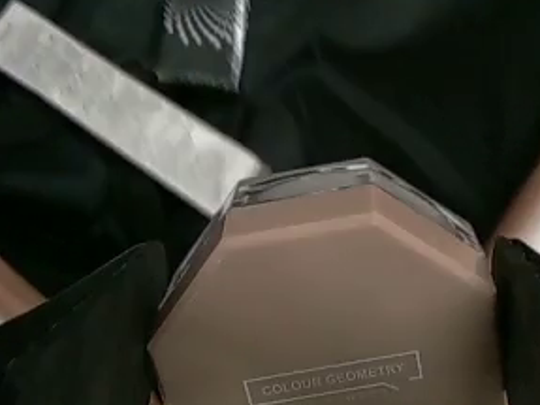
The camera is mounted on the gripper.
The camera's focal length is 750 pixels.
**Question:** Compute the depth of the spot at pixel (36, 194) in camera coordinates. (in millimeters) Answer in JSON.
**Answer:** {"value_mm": 416}

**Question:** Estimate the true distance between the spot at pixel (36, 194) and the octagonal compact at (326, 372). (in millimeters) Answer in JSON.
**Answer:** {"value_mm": 316}

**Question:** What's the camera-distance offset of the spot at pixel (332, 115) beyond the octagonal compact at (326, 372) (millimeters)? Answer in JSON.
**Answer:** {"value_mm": 244}

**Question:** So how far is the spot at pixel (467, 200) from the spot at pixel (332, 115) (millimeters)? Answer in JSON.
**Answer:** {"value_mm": 81}

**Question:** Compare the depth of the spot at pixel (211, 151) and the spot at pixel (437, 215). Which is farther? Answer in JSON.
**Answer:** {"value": "spot at pixel (211, 151)"}

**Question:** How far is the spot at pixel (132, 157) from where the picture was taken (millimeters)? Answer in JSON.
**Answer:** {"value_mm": 362}

